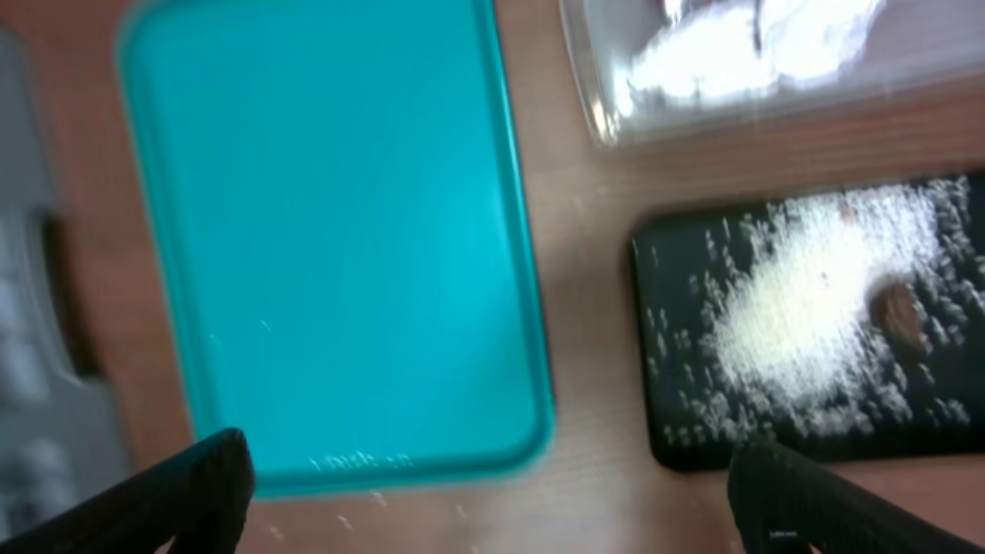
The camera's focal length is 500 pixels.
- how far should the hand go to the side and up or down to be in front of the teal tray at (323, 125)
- Left 13.3 cm; up 1.5 cm.
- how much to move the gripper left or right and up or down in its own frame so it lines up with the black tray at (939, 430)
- Right 31.8 cm; down 17.4 cm.
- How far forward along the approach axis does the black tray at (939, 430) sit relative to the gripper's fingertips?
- 20.3 cm.
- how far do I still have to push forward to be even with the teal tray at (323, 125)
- 33.6 cm.
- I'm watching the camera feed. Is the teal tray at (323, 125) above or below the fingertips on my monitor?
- Above.
